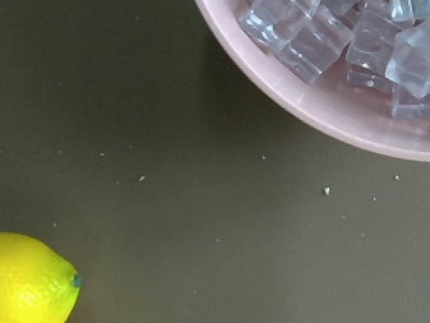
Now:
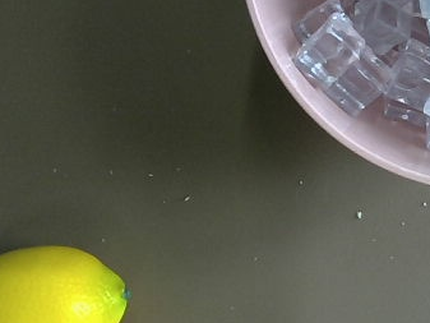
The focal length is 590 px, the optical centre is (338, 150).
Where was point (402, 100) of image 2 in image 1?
[365, 65]
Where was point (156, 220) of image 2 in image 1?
[109, 202]
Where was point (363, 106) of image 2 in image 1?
[320, 72]
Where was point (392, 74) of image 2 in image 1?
[351, 36]
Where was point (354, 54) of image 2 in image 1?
[305, 14]
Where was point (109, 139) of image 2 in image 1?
[55, 117]
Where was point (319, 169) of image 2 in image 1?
[282, 142]
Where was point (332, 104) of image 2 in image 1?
[286, 70]
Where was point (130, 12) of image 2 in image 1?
out of view
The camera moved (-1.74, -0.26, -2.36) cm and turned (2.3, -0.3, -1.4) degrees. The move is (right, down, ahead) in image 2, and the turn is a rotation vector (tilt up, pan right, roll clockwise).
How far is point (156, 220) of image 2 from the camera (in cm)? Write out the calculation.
Same point in image 1: (109, 202)
Lens distortion: small
With the camera's turn undone = (109, 202) rotated by (-2.3, 0.3, 1.4) degrees = (110, 220)
Disparity in x = 110 - 156 = -46 px
Pixels from centre = 110 - 338 = -228 px
Depth = (focal length * move right - pixels from centre * move ahead) / disparity = (590 * (-1.74) - (-228) * (-2.36)) / (-46) = (-1026.6 - 538.08) / (-46) = -1564.68 / (-46) = 34.0 cm
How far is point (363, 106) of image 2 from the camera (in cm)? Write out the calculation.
Same point in image 1: (320, 72)
Lens distortion: small
With the camera's turn undone = (320, 72) rotated by (-2.3, 0.3, 1.4) degrees = (325, 96)
Disparity in x = 325 - 363 = -38 px
Pixels from centre = 325 - 338 = -13 px
Depth = (focal length * move right - pixels from centre * move ahead) / disparity = (590 * (-1.74) - (-13) * (-2.36)) / (-38) = (-1026.6 - 30.68) / (-38) = -1057.28 / (-38) = 27.8 cm
